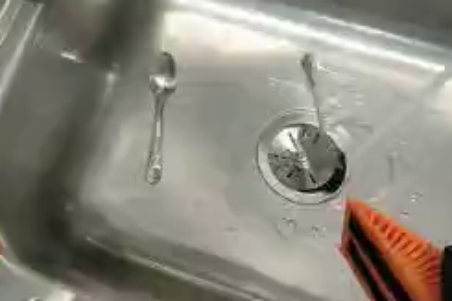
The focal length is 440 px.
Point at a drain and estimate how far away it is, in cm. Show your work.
Position in the image: (299, 157)
Edge pixels: (262, 133), (337, 190)
Size in the image = √((337 - 262)² + (190 - 133)²) = 94 px
True size ≈ 10.8 cm
Depth = focal length · true size / size in the image = 440 · 10.8 / 94 = 50.6 cm
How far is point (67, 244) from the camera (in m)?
0.440
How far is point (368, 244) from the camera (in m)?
0.158
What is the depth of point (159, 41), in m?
0.557
